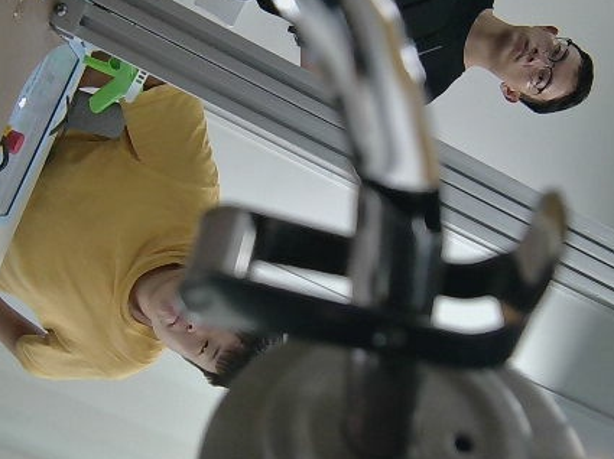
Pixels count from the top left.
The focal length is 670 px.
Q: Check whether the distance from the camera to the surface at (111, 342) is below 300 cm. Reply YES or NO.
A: YES
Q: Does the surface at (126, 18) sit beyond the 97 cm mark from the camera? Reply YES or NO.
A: NO
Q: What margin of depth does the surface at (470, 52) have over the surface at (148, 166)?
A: roughly 36.2 cm
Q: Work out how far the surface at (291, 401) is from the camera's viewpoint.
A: roughly 16.7 cm
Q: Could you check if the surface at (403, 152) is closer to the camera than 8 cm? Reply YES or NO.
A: NO
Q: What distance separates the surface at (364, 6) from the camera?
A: roughly 12.2 cm
